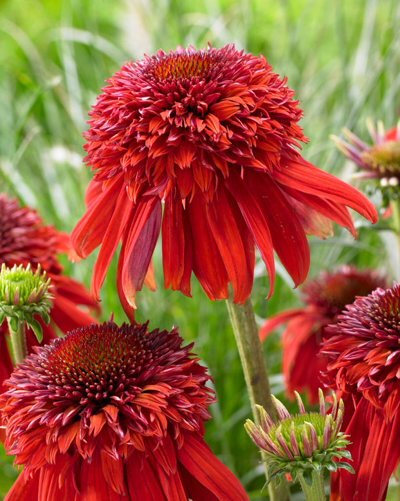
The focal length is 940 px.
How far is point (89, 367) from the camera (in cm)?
26.8
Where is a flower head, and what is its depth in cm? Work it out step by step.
Position in the image: (202, 176)
Opposite edges: (87, 138), (375, 220)
Apparent size = sqrt((375 - 87)^2 + (220 - 138)^2) = 299 px
Physical size: about 8.7 cm
Distance from the camera = focal length * physical size / apparent size = 940 * 8.7 / 299 = 27.4 cm
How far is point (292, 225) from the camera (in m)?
0.28
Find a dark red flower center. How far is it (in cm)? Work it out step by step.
Position in the image: (98, 364)
Opposite edges: (49, 378), (150, 348)
Apparent size = sqrt((150 - 49)^2 + (378 - 348)^2) = 105 px
Physical size: about 3.0 cm
Distance from the camera = focal length * physical size / apparent size = 940 * 3.0 / 105 = 26.9 cm
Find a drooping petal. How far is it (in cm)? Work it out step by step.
Position in the image: (253, 222)
Opposite edges: (234, 172), (272, 292)
Apparent size = sqrt((272 - 234)^2 + (292 - 172)^2) = 126 px
Physical size: about 3.6 cm
Distance from the camera = focal length * physical size / apparent size = 940 * 3.6 / 126 = 26.9 cm
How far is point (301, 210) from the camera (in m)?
0.30
